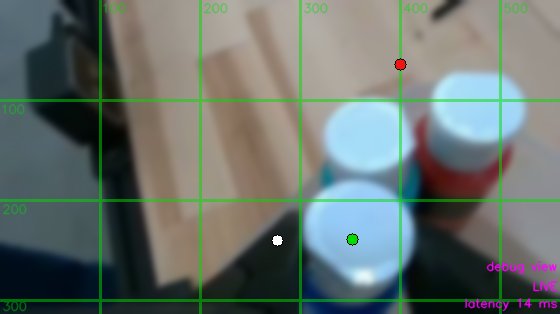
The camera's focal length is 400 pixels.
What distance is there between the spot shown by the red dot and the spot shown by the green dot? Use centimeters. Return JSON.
{"answer_cm": 18.9}
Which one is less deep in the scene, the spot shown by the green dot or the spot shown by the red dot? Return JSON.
{"answer": "spot shown by the green dot"}
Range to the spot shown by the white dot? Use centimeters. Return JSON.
{"answer_cm": 8.6}
